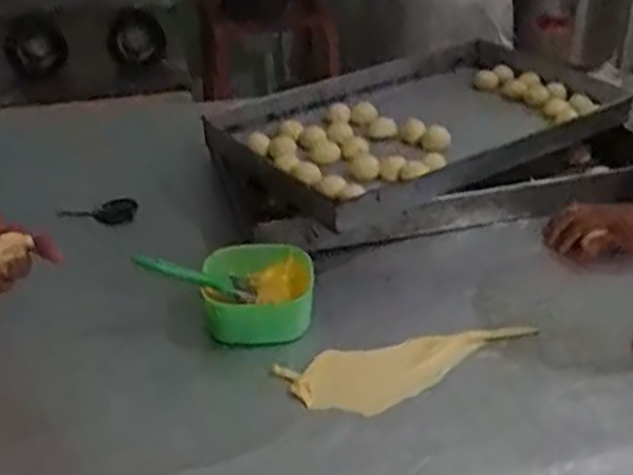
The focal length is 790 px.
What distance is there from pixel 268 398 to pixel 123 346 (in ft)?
0.785

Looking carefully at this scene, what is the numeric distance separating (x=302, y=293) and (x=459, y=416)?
0.261 m

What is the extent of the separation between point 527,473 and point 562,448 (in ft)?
0.172

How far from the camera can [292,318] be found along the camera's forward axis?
37.90 inches

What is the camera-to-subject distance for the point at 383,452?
2.554 ft

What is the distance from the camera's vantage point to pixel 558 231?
1118 mm

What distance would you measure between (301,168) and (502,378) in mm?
462

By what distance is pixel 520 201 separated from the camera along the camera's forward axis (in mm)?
1177

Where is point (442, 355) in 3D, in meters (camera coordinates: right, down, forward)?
(0.147, 0.137, 0.913)

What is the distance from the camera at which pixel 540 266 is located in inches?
42.71

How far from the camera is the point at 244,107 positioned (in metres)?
1.289

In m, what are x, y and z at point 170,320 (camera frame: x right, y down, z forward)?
(-0.186, 0.105, 1.009)

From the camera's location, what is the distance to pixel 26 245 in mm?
819

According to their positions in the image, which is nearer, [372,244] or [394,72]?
[372,244]

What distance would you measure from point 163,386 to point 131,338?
9.8cm

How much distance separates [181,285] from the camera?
3.293 ft

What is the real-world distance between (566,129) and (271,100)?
0.484 metres

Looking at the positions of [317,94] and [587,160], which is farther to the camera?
[317,94]

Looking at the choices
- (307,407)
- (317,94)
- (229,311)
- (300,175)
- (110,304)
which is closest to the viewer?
(307,407)

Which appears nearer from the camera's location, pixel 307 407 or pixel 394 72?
pixel 307 407

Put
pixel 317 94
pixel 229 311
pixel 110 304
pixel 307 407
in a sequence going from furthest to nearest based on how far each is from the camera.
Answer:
pixel 317 94 > pixel 110 304 > pixel 229 311 > pixel 307 407

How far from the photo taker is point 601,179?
1218 mm

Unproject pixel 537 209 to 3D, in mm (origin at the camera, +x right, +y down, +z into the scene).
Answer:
(334, -42, 1184)
